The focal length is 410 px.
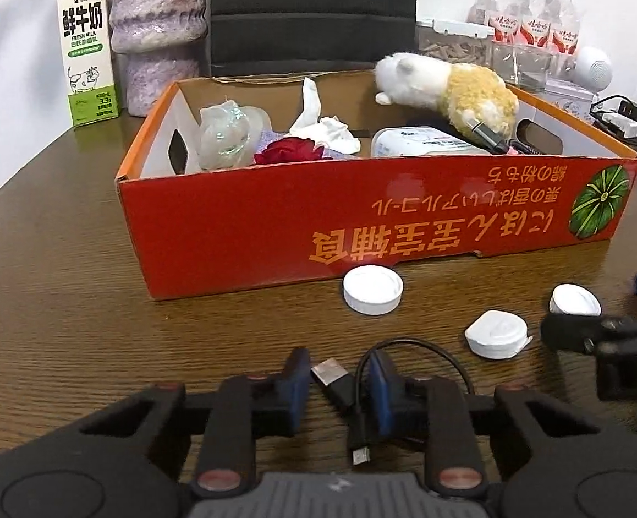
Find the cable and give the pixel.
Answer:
(345, 394)

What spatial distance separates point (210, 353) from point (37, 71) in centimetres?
66.9

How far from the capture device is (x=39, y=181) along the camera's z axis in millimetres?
353

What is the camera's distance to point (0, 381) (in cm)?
15.9

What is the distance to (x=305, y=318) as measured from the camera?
0.202 m

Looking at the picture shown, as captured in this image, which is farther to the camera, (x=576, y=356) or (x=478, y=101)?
(x=478, y=101)

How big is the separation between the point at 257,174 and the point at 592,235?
240 millimetres

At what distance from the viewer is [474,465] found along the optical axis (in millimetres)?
61

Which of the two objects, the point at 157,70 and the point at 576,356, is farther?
the point at 157,70

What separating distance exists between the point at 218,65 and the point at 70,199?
26.1cm

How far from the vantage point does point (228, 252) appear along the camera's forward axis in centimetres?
19.8

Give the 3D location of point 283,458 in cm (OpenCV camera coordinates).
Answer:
(-1.4, 7.4, 14.1)

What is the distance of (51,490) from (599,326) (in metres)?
0.177

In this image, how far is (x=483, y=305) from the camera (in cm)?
20.7

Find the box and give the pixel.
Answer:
(378, 226)

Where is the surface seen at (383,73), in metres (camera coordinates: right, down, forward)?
(0.057, -0.165, 0.337)

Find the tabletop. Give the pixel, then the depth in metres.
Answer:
[42, 331], 0.190 metres

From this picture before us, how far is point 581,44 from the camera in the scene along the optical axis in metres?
0.553

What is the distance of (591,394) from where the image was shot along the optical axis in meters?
0.155

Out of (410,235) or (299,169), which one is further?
(410,235)
